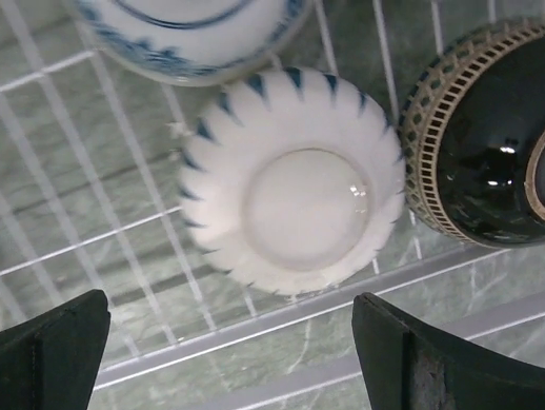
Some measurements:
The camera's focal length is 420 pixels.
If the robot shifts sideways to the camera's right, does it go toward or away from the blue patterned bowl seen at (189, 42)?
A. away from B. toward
A
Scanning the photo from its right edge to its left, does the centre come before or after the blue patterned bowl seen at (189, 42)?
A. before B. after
A
